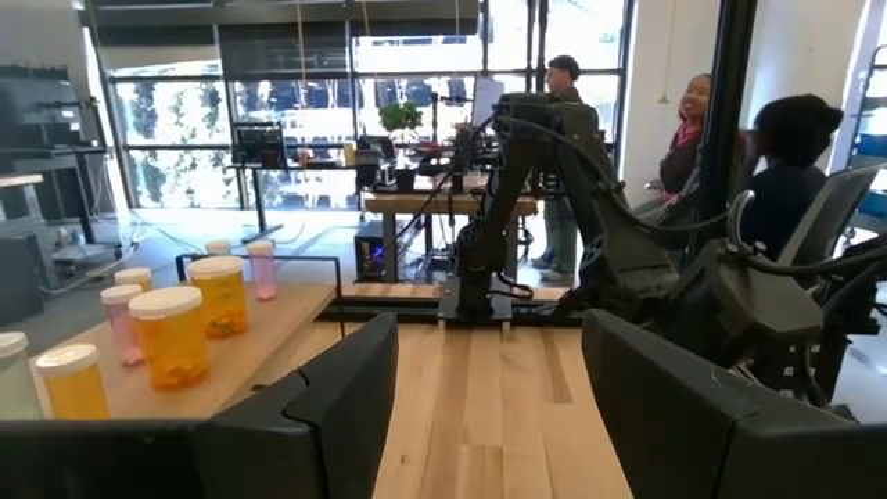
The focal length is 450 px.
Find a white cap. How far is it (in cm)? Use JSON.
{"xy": [158, 304], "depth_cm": 31.2}
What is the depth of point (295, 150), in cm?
409.3
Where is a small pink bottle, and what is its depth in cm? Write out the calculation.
Pixel: (121, 293)
Edges: (121, 284), (123, 365)
Size in pixels = √((123 − 121)² + (365 − 284)²) = 81 px
Physical size ≈ 6.7 cm
Depth = focal length × physical size ÷ size in pixels = 450 × 6.7 ÷ 81 = 37.2 cm
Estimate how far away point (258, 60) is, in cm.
414.3
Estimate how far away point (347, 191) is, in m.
4.307
